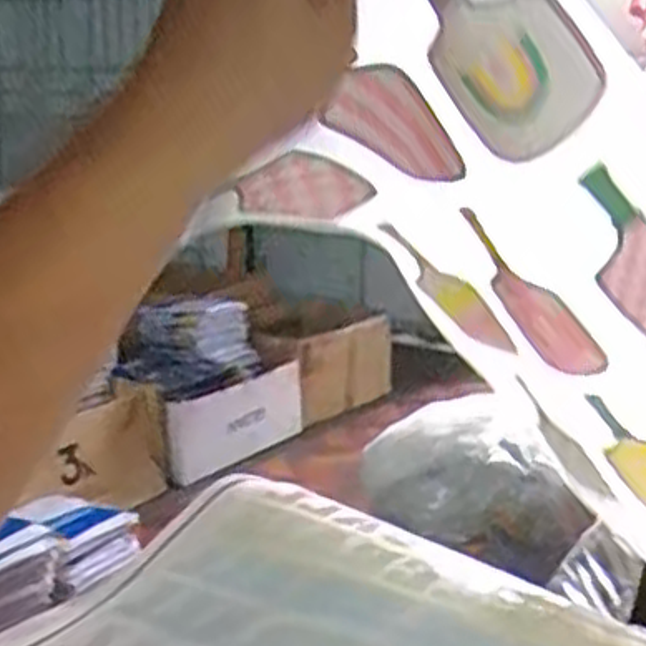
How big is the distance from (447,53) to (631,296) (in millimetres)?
151

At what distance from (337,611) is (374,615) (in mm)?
21

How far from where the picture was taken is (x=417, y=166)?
18.98 inches

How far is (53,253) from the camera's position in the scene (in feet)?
1.055

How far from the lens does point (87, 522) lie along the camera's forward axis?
2.130 meters

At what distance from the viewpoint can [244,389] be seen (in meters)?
2.925

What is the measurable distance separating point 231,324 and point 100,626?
236.3 cm

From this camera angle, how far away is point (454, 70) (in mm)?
414

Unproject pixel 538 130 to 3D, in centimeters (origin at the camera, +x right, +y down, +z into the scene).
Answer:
(8.9, -7.8, 41.8)

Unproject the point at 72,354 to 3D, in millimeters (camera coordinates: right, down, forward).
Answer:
(-80, 11, 332)

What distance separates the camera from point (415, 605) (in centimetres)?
53.2

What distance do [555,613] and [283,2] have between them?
340 mm

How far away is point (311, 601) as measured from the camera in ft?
1.810

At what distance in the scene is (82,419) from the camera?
261.3cm

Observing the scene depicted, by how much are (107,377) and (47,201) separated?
2.432 m

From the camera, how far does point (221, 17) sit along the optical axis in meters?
0.322

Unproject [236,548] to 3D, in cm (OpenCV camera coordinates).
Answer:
(-5.3, 13.9, 61.6)
